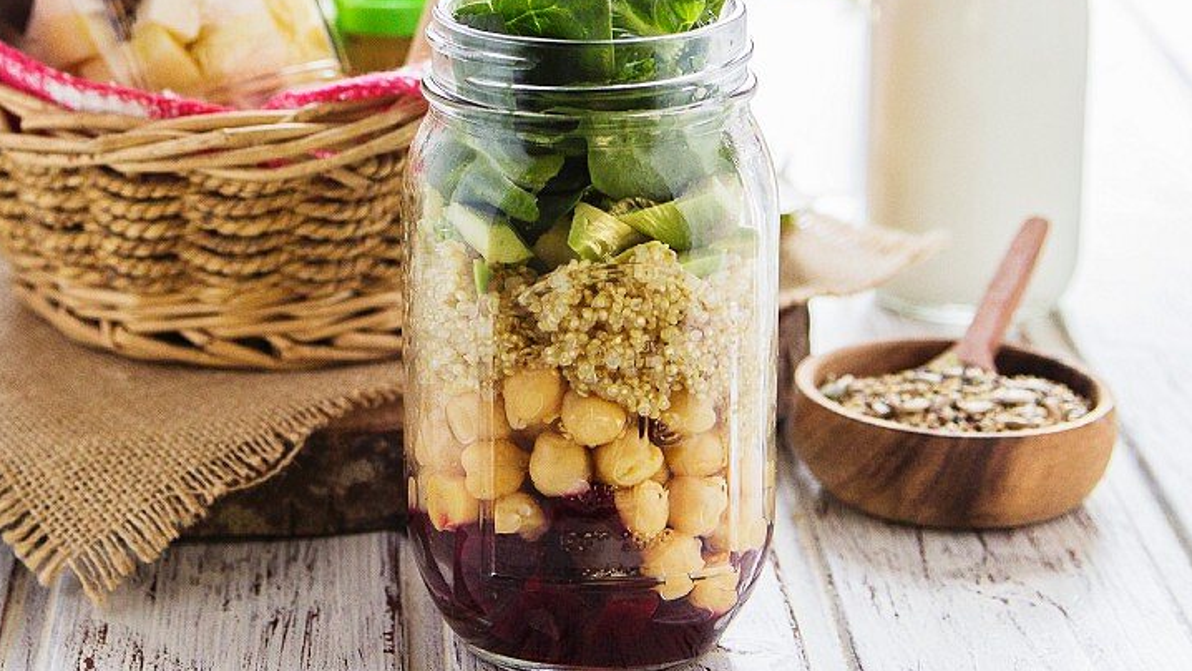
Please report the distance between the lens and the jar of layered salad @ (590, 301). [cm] 72.6 centimeters
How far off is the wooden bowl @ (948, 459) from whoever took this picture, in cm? 83.2 centimeters
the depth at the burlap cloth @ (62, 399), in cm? 88.1 centimeters
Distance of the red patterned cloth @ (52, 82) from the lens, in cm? 85.2 centimeters
